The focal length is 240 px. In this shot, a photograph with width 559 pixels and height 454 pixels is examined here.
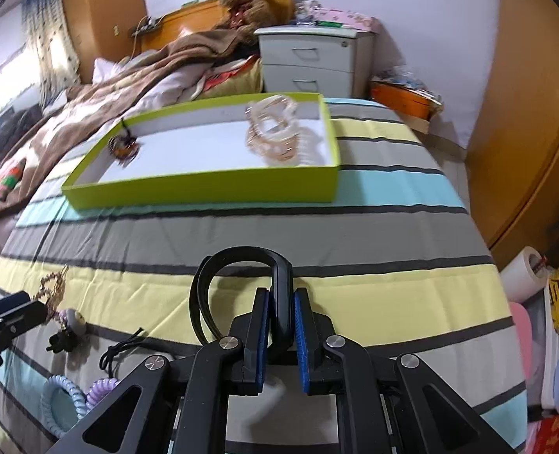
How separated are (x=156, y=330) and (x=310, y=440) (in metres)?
0.104

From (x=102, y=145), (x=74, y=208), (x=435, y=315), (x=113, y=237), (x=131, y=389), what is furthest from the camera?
(x=102, y=145)

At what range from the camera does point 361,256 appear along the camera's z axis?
0.468 feet

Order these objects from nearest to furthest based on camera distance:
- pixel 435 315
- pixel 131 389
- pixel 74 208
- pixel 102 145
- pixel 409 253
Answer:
pixel 131 389
pixel 435 315
pixel 409 253
pixel 74 208
pixel 102 145

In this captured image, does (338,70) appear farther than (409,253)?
Yes

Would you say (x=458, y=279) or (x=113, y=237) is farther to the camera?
(x=113, y=237)

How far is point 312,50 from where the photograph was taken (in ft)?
2.284

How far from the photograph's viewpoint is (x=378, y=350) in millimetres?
106

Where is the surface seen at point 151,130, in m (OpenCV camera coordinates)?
(-0.172, -0.131, 0.273)

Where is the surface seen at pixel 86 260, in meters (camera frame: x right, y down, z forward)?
(-0.160, 0.026, 0.151)

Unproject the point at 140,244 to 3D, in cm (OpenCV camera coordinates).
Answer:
(-10.4, 1.3, 15.9)

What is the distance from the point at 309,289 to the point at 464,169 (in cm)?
132.7

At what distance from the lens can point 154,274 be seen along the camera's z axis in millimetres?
143

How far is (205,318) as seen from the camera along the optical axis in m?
0.117

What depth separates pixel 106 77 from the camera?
1134 mm

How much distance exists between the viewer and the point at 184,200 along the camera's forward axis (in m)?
0.177

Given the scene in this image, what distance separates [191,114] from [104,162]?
126 millimetres

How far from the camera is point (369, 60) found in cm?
85.4

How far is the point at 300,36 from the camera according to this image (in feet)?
2.187

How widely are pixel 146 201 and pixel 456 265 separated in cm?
24.2

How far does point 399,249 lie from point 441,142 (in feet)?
4.259

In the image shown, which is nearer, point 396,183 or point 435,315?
point 435,315

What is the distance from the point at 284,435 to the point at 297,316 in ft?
0.205
